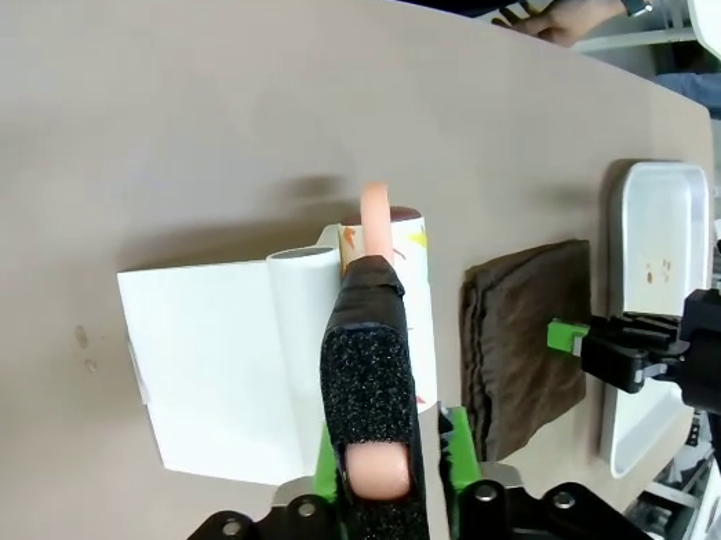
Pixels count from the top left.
Going by depth from the camera, is the surface at column 291, row 424 the nearer one relative to the surface at column 699, row 452?
Yes
Checking: how far is the surface at column 152, row 165 from my camera right now (inches)?
8.6 in
Camera-wise, the surface at column 556, row 58 or the surface at column 312, row 69, which is closer?
The surface at column 312, row 69
Let me know whether the surface at column 360, row 332 is farther from the camera than 2.1 in.
Yes
what is distance of the surface at column 388, row 526 to the camera
(in inches)
4.4 in
What's the 3D distance the surface at column 152, row 165 to the surface at column 312, row 69 (inches)?
4.1 in
